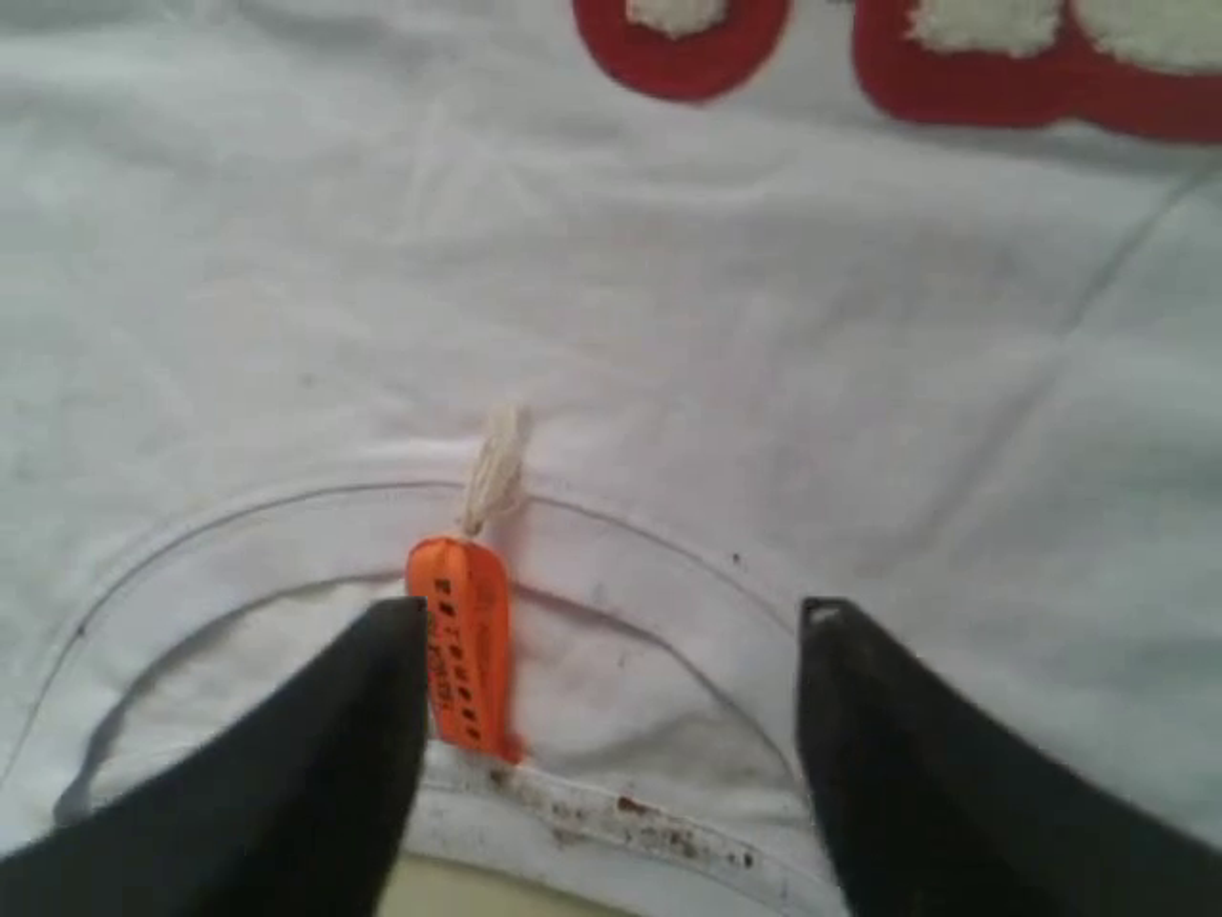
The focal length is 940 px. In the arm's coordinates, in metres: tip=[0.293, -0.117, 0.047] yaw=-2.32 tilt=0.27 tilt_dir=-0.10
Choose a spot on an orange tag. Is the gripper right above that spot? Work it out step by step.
Orange tag: at (455, 574)
Where the gripper would land: (669, 536)
Gap right in the picture ≈ -0.035 m
Gap up in the picture ≈ -0.003 m
Picture right, in the arm's axes = (cos(yaw), sin(yaw)) = (cos(-2.32), sin(-2.32)) = (-0.681, -0.732)
Picture up, in the arm's axes = (-sin(yaw), cos(yaw)) = (0.732, -0.681)
Move = gap right · picture right + gap up · picture up = -0.035 · (-0.681, -0.732) + (-0.003) · (0.732, -0.681) = (0.022, 0.028) m
New position = tip + move = (0.293, -0.117) + (0.022, 0.028) = (0.315, -0.089) m
Distance to move = √(0.022² + 0.028²) = 0.036 m
Lined up (within 0.02 m)? 0.036 ≥ 0.02, so no
